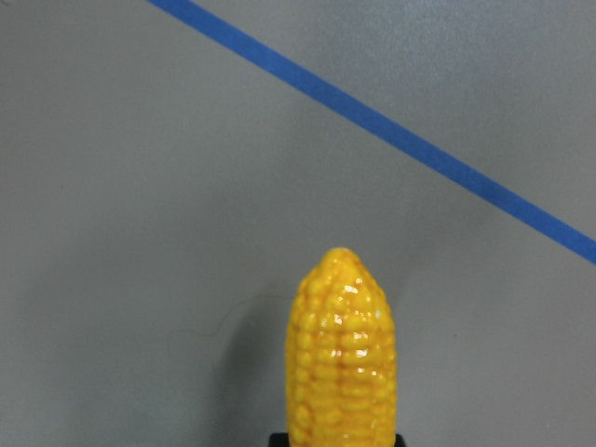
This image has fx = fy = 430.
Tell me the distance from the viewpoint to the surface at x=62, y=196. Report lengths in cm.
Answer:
20.9 centimeters
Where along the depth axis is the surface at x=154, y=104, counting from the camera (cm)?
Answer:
20.5 centimeters
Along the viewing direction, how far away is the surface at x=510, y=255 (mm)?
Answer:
219 millimeters
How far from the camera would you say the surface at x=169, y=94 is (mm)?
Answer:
205 millimeters
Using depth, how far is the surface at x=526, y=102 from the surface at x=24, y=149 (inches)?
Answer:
9.6 inches
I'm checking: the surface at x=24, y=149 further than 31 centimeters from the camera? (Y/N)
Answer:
N
